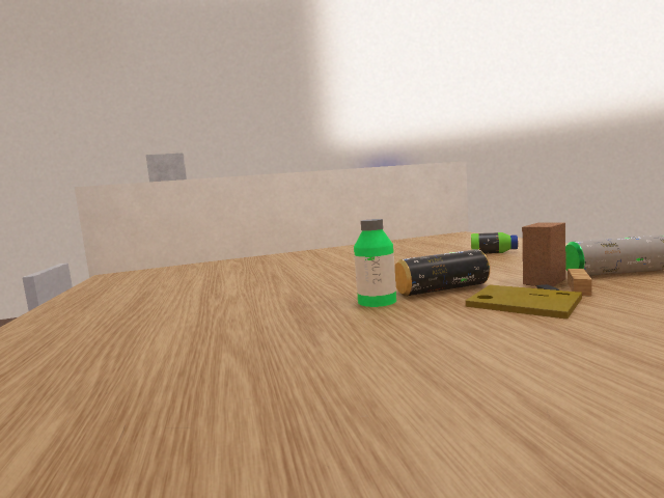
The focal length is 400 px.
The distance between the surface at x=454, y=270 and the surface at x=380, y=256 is 120 millimeters.
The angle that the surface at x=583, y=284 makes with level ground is 89 degrees.
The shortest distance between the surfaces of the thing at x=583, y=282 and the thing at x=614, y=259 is 27 millimeters.
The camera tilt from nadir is 82 degrees.
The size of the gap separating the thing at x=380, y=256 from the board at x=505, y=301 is 92 millimeters.
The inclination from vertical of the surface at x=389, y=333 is 90 degrees.
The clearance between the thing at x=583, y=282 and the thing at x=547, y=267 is 10 millimeters.
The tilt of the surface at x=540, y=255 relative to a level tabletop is 90 degrees.
